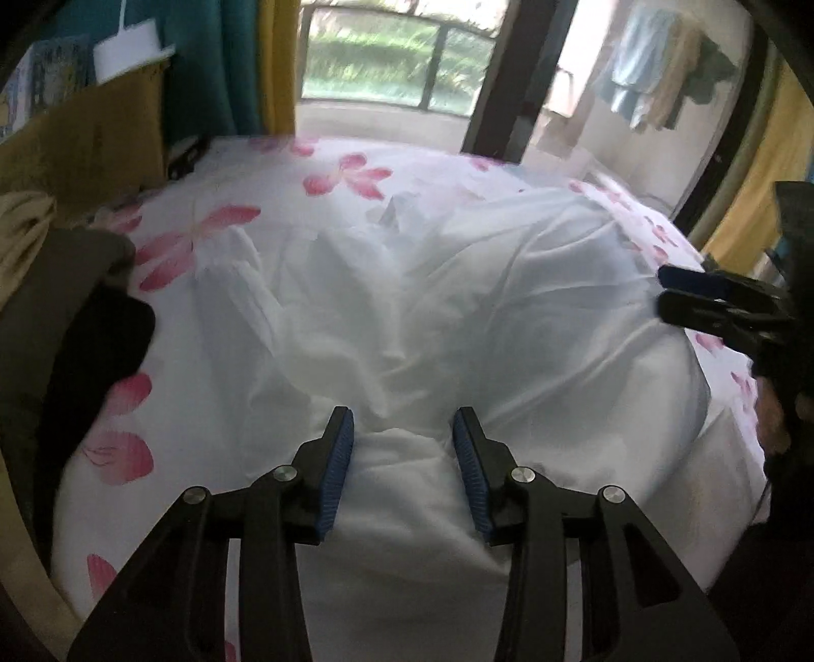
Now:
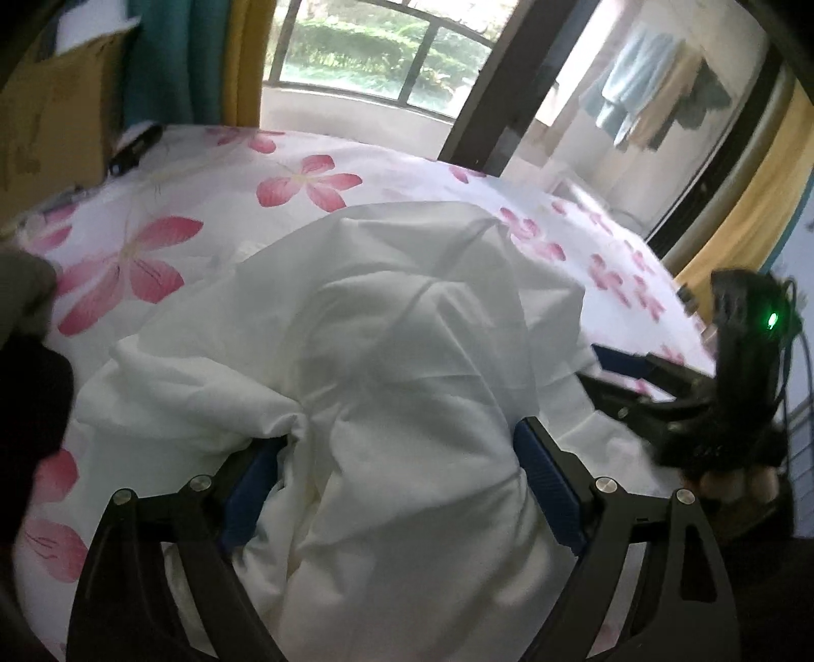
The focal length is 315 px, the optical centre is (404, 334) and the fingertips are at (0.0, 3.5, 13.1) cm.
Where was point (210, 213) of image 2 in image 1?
[265, 202]
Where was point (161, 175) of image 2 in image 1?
[217, 177]
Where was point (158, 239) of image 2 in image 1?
[223, 222]
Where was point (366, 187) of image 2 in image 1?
[397, 178]
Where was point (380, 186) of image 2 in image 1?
[409, 177]
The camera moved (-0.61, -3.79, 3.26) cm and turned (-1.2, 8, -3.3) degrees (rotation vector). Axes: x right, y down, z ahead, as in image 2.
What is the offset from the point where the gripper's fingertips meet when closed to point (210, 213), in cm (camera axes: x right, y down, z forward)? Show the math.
In image 1: (265, 202)
Lens distortion: significant, but it mostly cancels in the depth
Corrected for the turn = (265, 202) rotated by (1.2, -8, 3.3) degrees = (216, 174)
Shift in y = 174 - 213 = -39 px
Pixels from centre = 174 - 334 = -160 px
Depth = (focal length * move down - pixels from centre * move ahead) / shift = (315 * (-3.79) - (-160) * 3.26) / (-39) = (-1193.85 - (-521.6)) / (-39) = -672.25 / (-39) = 17.2 cm
Right of the camera ≈ -13.1 cm
Down from the camera ≈ -8.1 cm
Offset = (right, down, depth) - fingertips = (-13.1, -8.1, 17.2) - (0.0, 3.5, 13.1) = (-13.1, -11.6, 4.1) cm
If I closed now, would that point be between the fingertips? no
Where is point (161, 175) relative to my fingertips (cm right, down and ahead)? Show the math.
In image 1: (217, 177)
Lens distortion: too large to triangulate
Estimated depth ≈ 17.3 cm
Right of the camera ≈ -19.7 cm
Down from the camera ≈ -12.9 cm
Offset = (right, down, depth) - fingertips = (-19.7, -12.9, 17.3) - (0.0, 3.5, 13.1) = (-19.7, -16.4, 4.2) cm
If I closed now, would that point be between the fingertips? no
